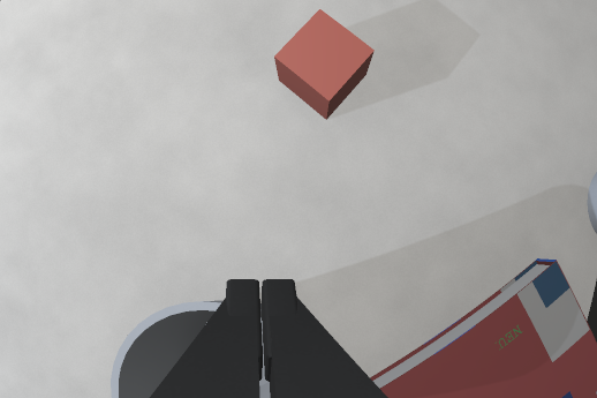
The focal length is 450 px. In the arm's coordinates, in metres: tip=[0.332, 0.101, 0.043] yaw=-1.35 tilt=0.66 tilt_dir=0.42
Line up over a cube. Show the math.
Cube: at (323, 64)
Spot straight below the gripper: (284, 263)
Gap right in the picture: about 0.021 m
Gap up in the picture: about 0.092 m
Picture right, in the arm's axes = (cos(yaw), sin(yaw)) = (cos(-1.35), sin(-1.35)) = (0.219, -0.976)
Picture up, in the arm's axes = (-sin(yaw), cos(yaw)) = (0.976, 0.219)
Move = gap right * picture right + gap up * picture up = 0.021 * (0.219, -0.976) + 0.092 * (0.976, 0.219) = (0.094, 0.000) m
New position = tip + move = (0.332, 0.101) + (0.094, 0.000) = (0.426, 0.101) m
Length of the move = sqrt(0.094^2 + 0.000^2) = 0.094 m
Lined up before the move (within 0.02 m)? 0.094 >= 0.02, so no
